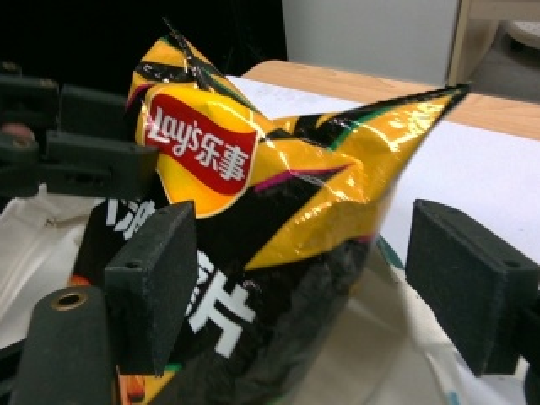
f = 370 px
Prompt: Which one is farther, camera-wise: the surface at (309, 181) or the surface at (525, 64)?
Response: The surface at (525, 64)

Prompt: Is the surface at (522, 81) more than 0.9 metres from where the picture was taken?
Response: Yes

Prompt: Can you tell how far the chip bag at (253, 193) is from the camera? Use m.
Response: 0.129 metres

